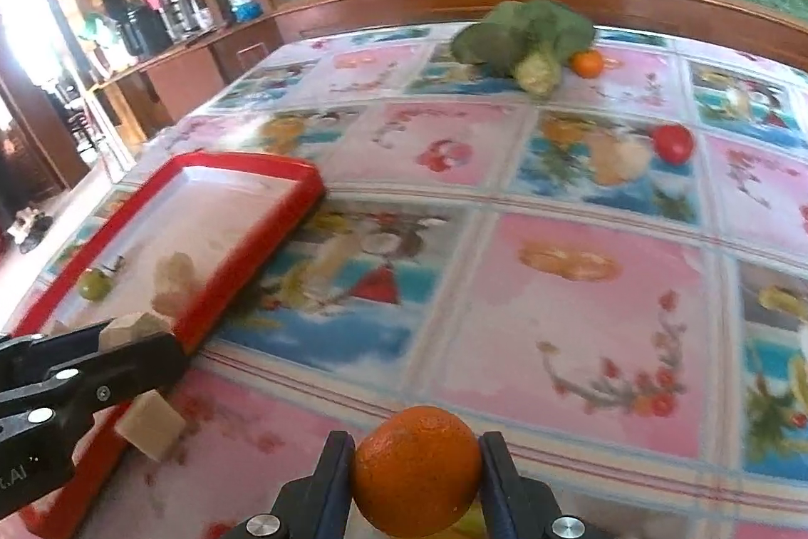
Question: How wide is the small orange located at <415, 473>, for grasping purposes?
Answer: 34 millimeters

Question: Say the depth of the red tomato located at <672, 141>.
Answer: 239 millimeters

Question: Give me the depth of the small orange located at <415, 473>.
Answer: 96 millimeters

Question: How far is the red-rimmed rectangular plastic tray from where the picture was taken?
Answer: 320 millimeters

